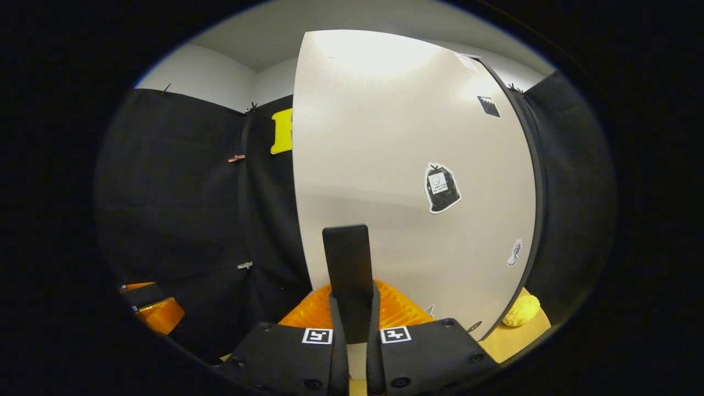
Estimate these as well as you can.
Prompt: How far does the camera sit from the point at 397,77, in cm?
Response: 15.8 centimetres from the camera.

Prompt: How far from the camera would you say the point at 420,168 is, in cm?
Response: It's 15.0 centimetres away.

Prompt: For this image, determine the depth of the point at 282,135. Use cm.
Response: Close to 78.6 centimetres.

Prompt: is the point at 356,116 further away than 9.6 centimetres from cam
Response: yep

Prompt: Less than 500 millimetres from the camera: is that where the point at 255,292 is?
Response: nope

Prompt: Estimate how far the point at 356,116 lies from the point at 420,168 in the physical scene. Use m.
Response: It's about 0.085 metres.

